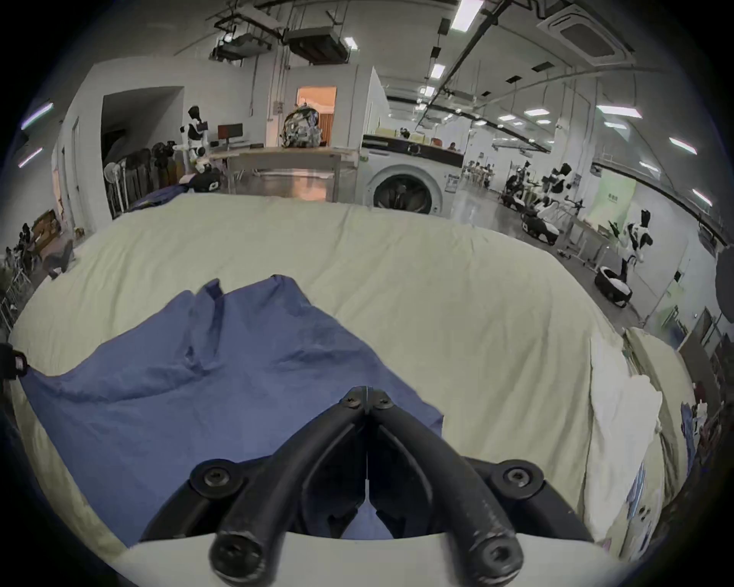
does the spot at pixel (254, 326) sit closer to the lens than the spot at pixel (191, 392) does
No

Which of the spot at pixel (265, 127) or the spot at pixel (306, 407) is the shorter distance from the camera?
The spot at pixel (306, 407)

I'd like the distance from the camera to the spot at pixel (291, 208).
24.9 inches

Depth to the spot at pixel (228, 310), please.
9.9 inches

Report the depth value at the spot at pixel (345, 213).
24.5 inches

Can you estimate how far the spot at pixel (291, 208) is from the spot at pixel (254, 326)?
19.9 inches

